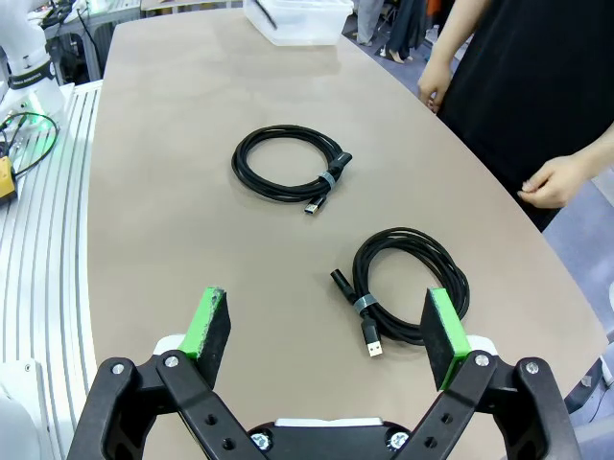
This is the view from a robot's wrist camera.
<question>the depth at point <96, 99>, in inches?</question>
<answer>That's 31 inches.</answer>
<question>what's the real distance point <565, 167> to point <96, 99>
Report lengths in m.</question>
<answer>About 1.09 meters.</answer>
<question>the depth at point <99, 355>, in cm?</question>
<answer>Roughly 27 centimeters from the viewpoint.</answer>
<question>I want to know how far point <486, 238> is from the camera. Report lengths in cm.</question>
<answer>Approximately 43 centimeters.</answer>
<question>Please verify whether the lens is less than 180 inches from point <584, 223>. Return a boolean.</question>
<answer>true</answer>
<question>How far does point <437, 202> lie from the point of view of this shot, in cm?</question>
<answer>Roughly 45 centimeters from the viewpoint.</answer>
